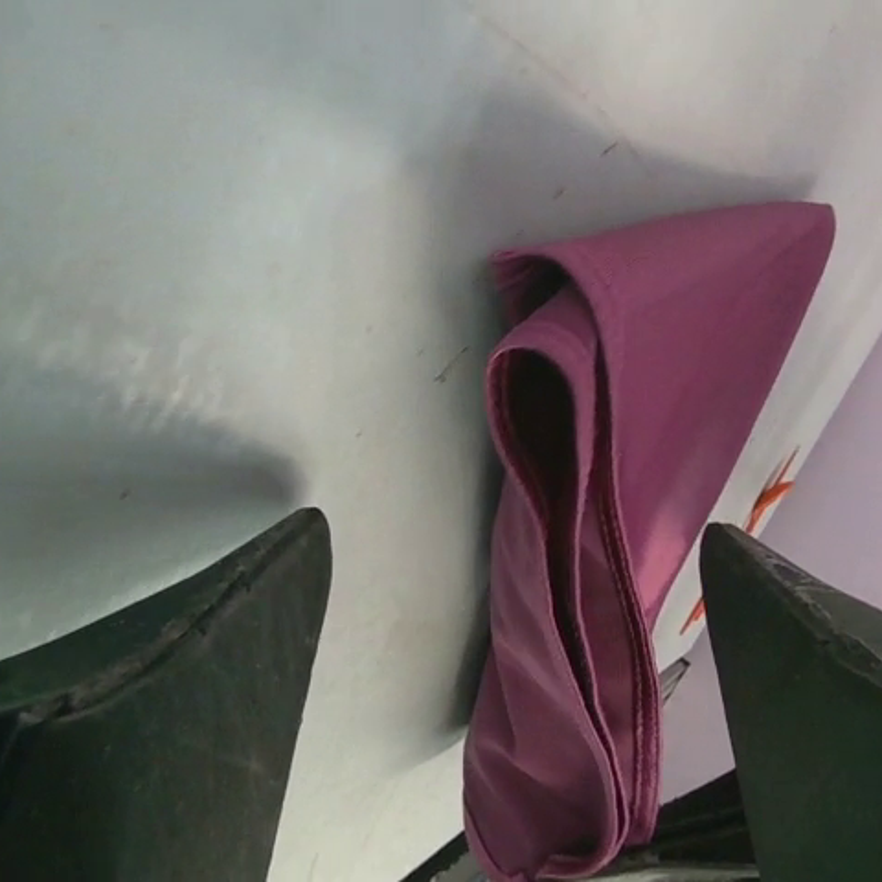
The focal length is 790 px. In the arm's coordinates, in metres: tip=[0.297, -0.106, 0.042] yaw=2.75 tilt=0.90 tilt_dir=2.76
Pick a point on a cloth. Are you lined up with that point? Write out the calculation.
Cloth: pixel (655, 307)
Where the gripper would land if lowered straight down: (375, 447)
Offset right in the picture ≈ 0.076 m
Offset up in the picture ≈ -0.002 m
Picture right, in the arm's axes = (cos(yaw), sin(yaw)) = (cos(2.75), sin(2.75)) = (-0.924, 0.382)
Picture up, in the arm's axes = (-sin(yaw), cos(yaw)) = (-0.382, -0.924)
Move = offset right × picture right + offset up × picture up = 0.076 × (-0.924, 0.382) + (-0.002) × (-0.382, -0.924) = (-0.069, 0.031) m
Target = tip + move = (0.297, -0.106) + (-0.069, 0.031) = (0.228, -0.075) m
Length of the move = √((-0.069)² + 0.031²) = 0.076 m
Lined up (within 0.02 m)? 0.076 ≥ 0.02, so no
